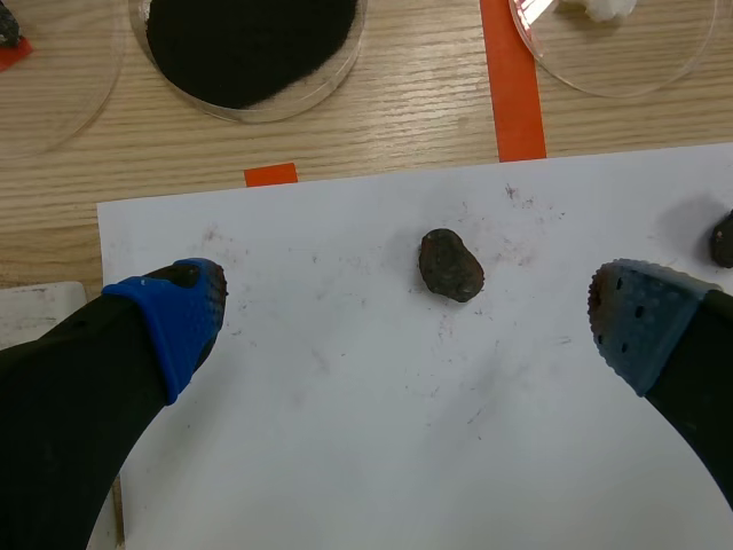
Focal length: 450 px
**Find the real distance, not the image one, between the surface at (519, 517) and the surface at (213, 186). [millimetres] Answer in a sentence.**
Going straight from the surface at (519, 517) to the surface at (213, 186) covers 178 millimetres.

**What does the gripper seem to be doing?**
Picking up a small dark lump

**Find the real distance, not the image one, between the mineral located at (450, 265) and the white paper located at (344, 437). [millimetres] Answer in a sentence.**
distance from the mineral located at (450, 265) to the white paper located at (344, 437) is roughly 79 millimetres

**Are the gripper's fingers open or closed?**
Open

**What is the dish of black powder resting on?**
The dish of black powder is on the wooden table.

